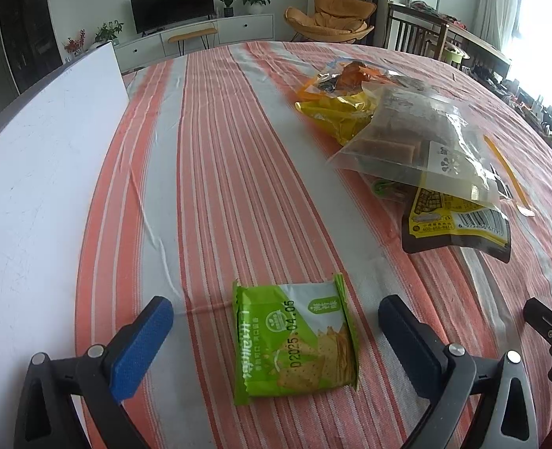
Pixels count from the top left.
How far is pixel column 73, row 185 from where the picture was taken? About 12.7 centimeters.
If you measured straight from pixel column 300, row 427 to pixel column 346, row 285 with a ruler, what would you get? Straight line: 7.3 centimeters.
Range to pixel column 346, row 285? Estimated at 11.6 centimeters.
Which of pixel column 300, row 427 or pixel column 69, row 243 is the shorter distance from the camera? Closer: pixel column 300, row 427
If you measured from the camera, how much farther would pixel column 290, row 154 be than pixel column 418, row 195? Around 5.5 centimeters deeper.
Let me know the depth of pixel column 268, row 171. It's roughly 16.5 centimeters from the lens.
